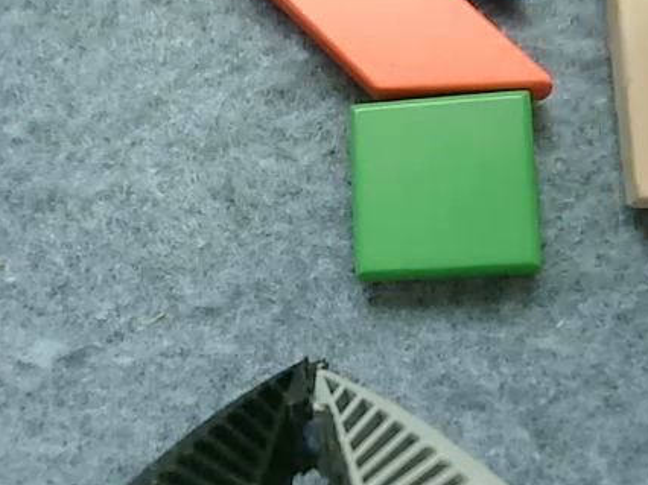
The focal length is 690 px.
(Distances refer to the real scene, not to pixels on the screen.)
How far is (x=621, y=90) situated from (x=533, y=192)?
1.04 inches

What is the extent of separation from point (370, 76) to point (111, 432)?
0.297ft

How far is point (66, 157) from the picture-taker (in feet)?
0.518

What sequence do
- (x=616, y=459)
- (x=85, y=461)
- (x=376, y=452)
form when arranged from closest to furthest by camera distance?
(x=376, y=452) < (x=616, y=459) < (x=85, y=461)

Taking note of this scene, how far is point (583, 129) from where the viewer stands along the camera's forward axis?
137 mm

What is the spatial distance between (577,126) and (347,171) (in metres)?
0.047

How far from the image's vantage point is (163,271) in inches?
5.85

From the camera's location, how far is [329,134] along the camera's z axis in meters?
0.147

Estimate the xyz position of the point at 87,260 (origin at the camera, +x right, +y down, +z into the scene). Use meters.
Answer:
(-0.051, 0.004, 0.152)

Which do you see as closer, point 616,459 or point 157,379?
point 616,459

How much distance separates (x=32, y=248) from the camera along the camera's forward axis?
0.510ft

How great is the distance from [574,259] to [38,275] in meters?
0.114

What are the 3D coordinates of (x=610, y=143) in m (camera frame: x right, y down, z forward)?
(0.057, -0.020, 0.135)

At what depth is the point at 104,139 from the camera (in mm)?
157

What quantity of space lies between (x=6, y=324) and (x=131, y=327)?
1.14 inches

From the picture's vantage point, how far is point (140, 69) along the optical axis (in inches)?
6.22

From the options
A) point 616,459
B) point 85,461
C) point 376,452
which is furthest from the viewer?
point 85,461

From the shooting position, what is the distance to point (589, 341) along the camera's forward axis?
0.129 m

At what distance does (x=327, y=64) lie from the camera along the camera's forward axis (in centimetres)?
15.0

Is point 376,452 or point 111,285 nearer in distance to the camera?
point 376,452

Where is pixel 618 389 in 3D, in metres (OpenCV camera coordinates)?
(0.055, 0.028, 0.126)

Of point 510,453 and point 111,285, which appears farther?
point 111,285
